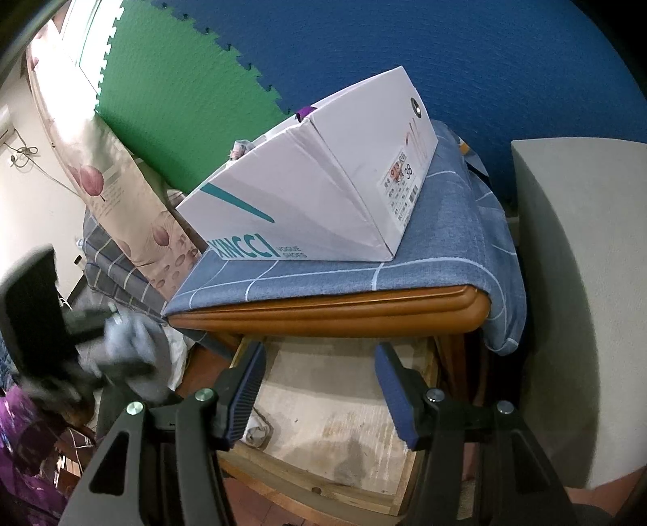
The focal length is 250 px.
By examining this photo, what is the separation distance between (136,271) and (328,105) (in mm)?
1147

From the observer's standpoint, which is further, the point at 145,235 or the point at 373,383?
the point at 145,235

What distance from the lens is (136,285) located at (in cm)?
89.5

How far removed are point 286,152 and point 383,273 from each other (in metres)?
0.102

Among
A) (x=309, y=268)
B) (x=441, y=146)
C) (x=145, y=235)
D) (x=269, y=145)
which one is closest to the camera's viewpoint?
(x=269, y=145)

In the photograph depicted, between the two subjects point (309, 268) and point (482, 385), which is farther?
point (482, 385)

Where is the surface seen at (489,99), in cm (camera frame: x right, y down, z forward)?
(31.3, -32.9, 28.1)

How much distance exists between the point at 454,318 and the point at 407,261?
0.170ft

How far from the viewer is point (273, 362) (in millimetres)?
492

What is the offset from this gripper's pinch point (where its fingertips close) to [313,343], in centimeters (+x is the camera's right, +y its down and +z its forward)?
(-1.2, 8.7, 34.0)

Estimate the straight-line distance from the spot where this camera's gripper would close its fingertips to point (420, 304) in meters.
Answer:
0.068

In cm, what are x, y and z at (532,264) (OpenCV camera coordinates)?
(30.9, -2.2, 26.0)

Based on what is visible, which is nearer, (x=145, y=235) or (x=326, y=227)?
(x=326, y=227)

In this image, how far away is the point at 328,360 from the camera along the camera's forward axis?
42.6 centimetres

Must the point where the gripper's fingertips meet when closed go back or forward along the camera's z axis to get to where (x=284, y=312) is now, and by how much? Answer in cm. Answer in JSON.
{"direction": "forward", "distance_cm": 8.0}

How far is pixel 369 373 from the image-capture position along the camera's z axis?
367 millimetres

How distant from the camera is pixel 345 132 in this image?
0.448ft

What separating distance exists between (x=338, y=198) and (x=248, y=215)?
101 mm

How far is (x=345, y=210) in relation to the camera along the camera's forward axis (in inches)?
6.24

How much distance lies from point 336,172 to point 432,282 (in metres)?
0.089

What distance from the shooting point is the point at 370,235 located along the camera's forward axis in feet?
0.544

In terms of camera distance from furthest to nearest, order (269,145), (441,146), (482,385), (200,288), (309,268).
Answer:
1. (482,385)
2. (200,288)
3. (441,146)
4. (309,268)
5. (269,145)

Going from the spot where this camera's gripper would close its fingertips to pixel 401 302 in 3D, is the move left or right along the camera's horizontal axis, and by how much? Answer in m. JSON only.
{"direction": "right", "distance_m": 0.052}

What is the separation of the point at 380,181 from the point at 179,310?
1.084ft

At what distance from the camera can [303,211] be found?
0.177m

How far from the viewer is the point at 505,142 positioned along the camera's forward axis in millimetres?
331

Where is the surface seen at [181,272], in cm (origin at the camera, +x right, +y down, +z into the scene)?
(-50.7, -2.5, 81.8)
